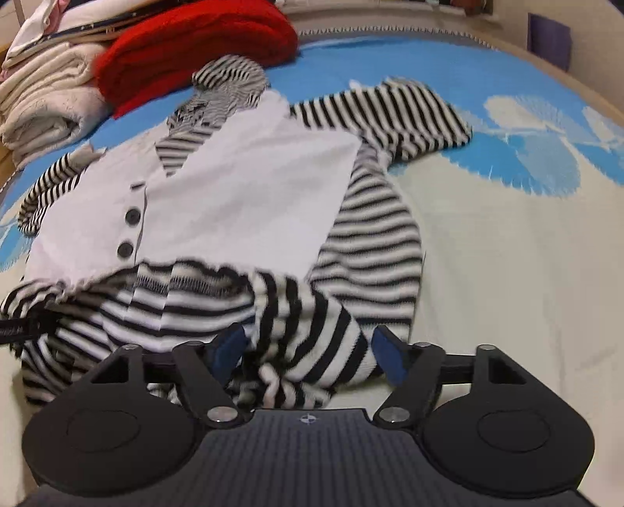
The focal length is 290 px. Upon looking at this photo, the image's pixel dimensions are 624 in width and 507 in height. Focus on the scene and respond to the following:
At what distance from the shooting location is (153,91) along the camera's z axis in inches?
25.90

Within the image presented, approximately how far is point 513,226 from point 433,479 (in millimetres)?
287

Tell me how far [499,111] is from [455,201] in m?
0.33

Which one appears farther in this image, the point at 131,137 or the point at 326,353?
the point at 131,137

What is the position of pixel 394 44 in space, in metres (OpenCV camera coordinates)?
(0.298, -0.756, 0.779)

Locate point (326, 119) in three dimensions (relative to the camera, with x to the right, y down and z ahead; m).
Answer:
(0.024, -0.200, 0.380)

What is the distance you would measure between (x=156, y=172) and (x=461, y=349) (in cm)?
42.5

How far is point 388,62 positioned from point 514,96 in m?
0.34

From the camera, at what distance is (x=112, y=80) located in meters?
0.55

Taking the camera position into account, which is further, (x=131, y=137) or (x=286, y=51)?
(x=286, y=51)

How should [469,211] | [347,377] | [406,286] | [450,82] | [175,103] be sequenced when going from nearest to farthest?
[347,377], [406,286], [469,211], [450,82], [175,103]

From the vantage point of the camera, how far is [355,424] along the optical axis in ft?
0.18

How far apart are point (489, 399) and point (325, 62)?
0.84m

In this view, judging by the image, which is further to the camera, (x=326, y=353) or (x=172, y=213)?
(x=172, y=213)

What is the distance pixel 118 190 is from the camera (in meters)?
0.35

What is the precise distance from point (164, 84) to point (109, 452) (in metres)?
0.91

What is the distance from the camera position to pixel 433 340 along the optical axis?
0.19 meters

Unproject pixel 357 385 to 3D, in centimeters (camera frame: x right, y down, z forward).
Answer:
(2.9, 7.4, 16.3)

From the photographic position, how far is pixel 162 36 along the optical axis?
51.5cm

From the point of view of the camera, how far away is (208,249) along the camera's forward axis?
256 millimetres

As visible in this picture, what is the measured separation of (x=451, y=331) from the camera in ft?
0.64

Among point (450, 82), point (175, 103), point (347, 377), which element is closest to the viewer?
point (347, 377)

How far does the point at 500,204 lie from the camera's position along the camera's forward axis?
264 millimetres
